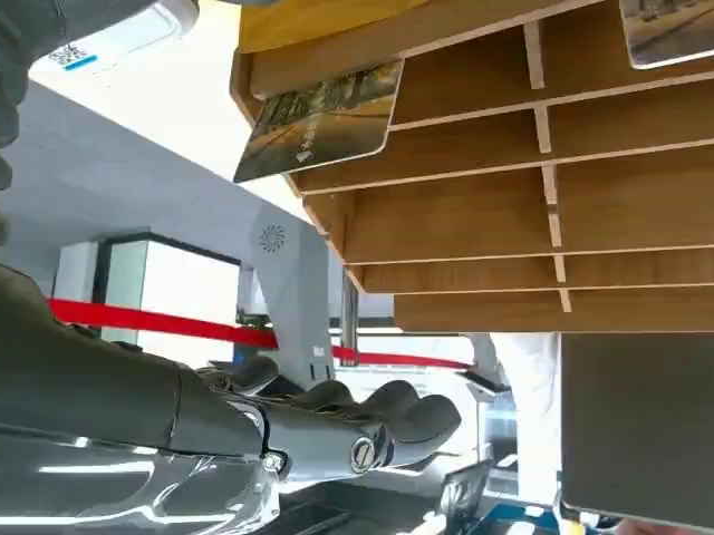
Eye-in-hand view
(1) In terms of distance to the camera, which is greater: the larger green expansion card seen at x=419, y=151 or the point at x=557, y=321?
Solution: not in this picture
(2) Say the depth of the rack seen at x=575, y=213. Measure in centimeters. Number only.
Solution: 21.0
(3) For this photo, is the card seen at x=324, y=117 or the point at x=708, y=166 closer to the camera?
Solution: card seen at x=324, y=117
